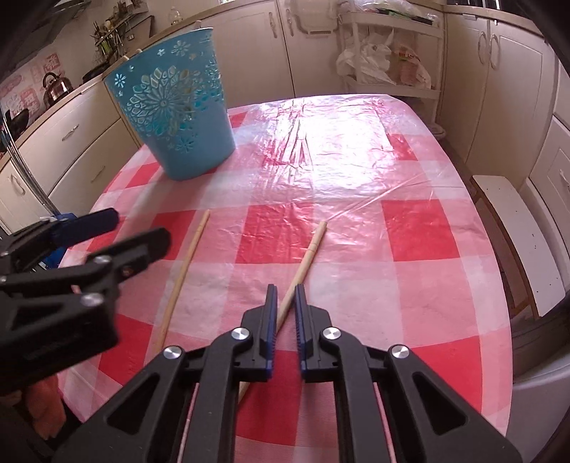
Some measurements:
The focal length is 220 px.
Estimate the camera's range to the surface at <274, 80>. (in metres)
0.844

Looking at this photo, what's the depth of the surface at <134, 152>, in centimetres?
117.2

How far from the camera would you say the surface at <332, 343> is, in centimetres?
7.2

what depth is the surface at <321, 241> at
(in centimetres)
15.2

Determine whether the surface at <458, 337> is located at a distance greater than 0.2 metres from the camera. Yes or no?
no

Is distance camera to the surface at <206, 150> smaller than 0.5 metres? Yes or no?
yes

